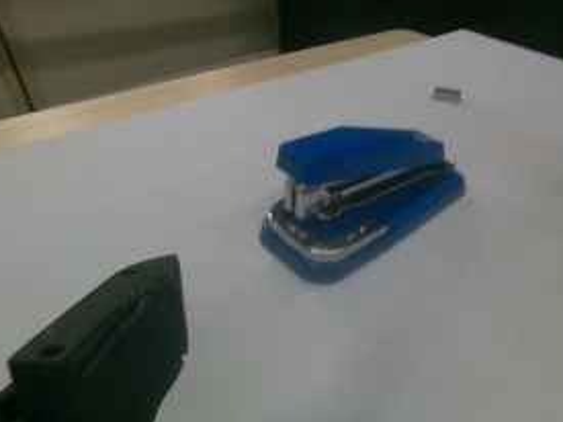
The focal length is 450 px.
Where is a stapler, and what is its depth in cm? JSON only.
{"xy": [373, 179], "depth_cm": 24.5}
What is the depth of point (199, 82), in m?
0.46
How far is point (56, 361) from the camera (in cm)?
5.7
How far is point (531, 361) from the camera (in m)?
0.19
